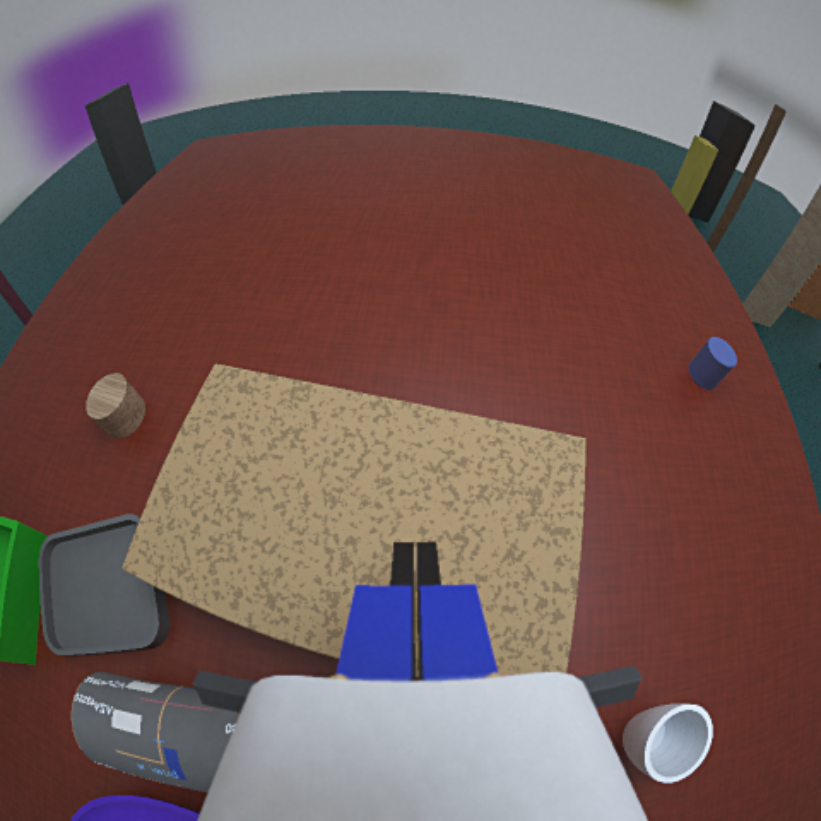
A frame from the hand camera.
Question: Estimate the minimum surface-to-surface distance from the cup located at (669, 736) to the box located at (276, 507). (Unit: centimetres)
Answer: 7.2 cm

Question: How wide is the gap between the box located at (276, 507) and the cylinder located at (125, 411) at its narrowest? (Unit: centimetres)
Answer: 9.2 cm

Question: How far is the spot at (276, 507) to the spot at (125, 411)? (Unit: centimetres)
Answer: 18.6 cm

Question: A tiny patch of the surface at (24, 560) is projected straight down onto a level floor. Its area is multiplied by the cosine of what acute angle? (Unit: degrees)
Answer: 90°

